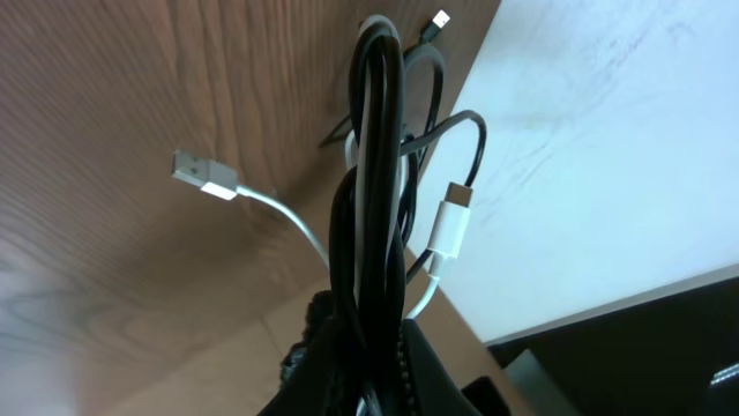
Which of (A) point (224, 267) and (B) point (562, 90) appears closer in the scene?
(B) point (562, 90)

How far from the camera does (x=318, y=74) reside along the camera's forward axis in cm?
33.8

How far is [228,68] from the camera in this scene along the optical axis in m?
0.276

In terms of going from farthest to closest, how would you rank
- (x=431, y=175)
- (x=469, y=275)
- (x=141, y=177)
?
(x=469, y=275)
(x=431, y=175)
(x=141, y=177)

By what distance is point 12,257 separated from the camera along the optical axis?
29.7 centimetres

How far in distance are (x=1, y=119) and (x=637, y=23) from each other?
0.464m

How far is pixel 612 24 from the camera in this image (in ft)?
1.099

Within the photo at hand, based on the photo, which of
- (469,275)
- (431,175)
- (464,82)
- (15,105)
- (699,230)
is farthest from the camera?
(469,275)

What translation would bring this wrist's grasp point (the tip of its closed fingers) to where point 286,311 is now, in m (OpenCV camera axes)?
(-0.210, 0.221, 0.834)

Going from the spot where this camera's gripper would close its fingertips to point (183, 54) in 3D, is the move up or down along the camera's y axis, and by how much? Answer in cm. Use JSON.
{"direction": "up", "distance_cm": 13.5}

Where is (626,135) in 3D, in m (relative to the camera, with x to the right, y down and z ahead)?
(0.259, -0.074, 0.378)

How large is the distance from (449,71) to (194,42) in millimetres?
327

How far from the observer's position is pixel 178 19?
225 mm

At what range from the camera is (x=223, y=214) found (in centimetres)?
43.5

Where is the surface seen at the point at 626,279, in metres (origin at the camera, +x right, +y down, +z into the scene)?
(0.326, 0.090, 0.477)

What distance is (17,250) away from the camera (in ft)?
0.967

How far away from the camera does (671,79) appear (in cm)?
32.0

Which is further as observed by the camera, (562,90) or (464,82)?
(464,82)

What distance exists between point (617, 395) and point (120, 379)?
87.8 cm

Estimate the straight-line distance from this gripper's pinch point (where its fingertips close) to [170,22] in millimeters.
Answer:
228

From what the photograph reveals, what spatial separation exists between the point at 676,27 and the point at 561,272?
0.366 m

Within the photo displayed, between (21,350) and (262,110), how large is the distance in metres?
0.386

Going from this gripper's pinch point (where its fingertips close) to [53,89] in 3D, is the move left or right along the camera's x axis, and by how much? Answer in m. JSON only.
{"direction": "left", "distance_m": 0.184}

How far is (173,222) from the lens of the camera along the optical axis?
390 millimetres

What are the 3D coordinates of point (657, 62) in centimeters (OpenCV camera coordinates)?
(24.8, -12.6, 32.2)

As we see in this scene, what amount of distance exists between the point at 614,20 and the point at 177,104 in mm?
376

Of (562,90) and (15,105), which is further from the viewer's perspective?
(562,90)
